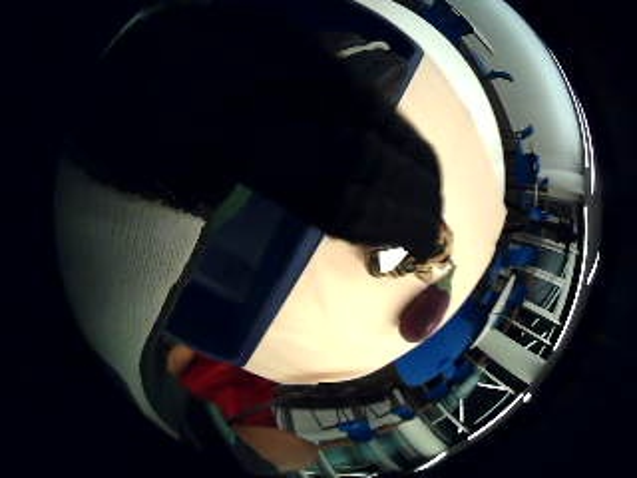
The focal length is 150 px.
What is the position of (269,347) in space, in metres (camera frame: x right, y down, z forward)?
(-0.105, 0.231, 0.235)

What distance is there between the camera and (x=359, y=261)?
218 millimetres

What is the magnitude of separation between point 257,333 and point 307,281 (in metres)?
0.097

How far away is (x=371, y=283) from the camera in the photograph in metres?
0.234

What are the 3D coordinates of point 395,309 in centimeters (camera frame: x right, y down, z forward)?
(14.6, 16.3, 26.5)

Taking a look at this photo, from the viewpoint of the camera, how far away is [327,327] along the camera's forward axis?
242mm

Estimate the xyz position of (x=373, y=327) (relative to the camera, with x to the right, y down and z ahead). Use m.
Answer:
(0.102, 0.200, 0.264)

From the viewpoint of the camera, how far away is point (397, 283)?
24.8 centimetres

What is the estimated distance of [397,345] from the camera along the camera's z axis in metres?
0.314

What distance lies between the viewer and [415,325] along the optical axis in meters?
0.255

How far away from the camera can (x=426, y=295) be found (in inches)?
10.56

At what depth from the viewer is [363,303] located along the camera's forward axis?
242 mm

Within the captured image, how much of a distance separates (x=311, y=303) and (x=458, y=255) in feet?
1.181

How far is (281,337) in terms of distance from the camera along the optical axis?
0.231 metres

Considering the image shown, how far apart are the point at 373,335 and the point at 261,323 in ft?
0.838

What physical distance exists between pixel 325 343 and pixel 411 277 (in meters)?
0.211

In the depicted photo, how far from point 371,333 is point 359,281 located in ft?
0.491

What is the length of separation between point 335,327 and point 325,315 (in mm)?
41
